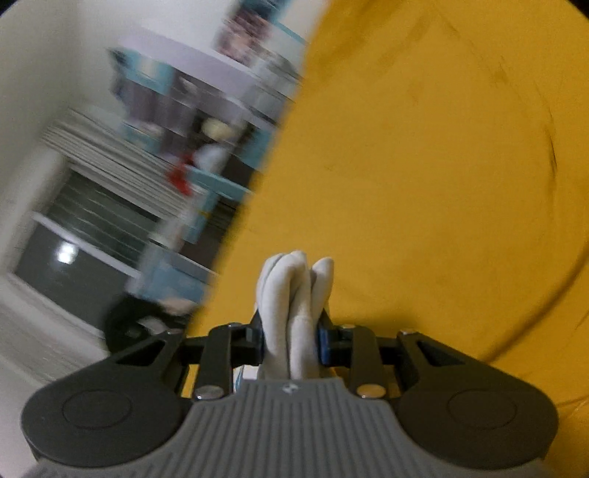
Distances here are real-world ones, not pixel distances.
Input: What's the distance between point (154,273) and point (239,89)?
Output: Roughly 1.87 meters in a straight line.
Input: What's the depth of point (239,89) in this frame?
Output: Its depth is about 1.81 meters.
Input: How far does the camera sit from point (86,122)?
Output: About 2.36 meters.
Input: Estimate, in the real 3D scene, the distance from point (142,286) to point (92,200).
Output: Estimated: 1.34 meters.
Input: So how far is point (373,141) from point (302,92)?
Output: Approximately 0.90 meters.
